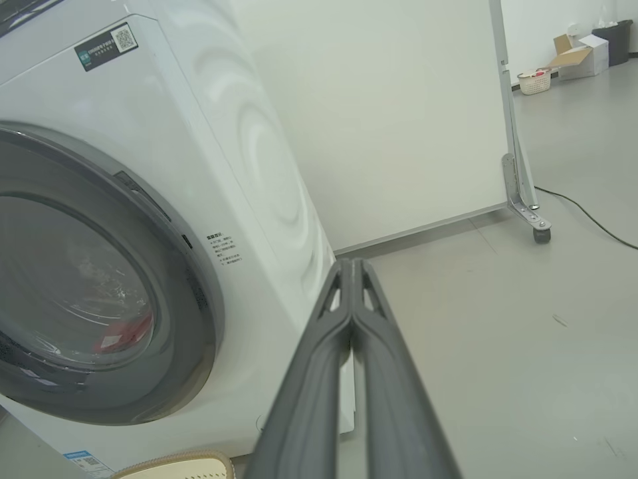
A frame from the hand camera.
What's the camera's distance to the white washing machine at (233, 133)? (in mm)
458 millimeters.

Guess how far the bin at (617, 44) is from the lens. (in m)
Approximately 2.055 meters.

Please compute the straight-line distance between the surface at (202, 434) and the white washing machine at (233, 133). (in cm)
About 50.7 centimeters.

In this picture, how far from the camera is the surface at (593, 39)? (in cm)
Depth: 211.5 centimeters.

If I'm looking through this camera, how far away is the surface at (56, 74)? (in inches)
I'd say 13.9 inches.

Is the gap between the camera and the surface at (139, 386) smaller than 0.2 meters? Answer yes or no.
No

